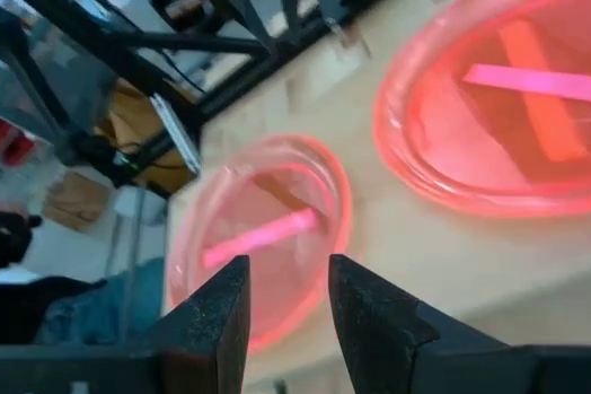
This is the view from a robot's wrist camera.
Which way must the orange-red plate at [511, 113] move, left or right in the image, to line up with the gripper?
=> left
one word, left or right: which side of the pink plate at [262, 248] is the orange-red plate at [511, 113] on in the picture?
=> right
The orange-red plate at [511, 113] is the goal: which vertical direction on screen gets the pink plate at [262, 248] there?
=> up
